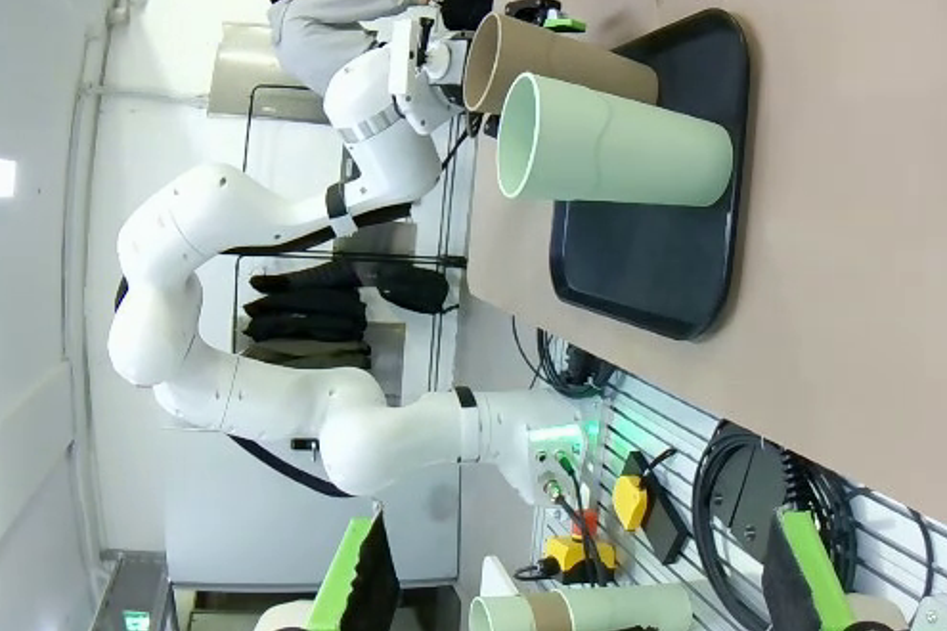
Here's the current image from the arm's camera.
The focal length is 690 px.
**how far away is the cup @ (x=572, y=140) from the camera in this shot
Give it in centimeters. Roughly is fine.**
43 cm

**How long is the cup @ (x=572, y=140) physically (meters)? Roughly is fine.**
0.17 m

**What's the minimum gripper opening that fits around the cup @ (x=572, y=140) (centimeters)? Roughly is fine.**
7 cm

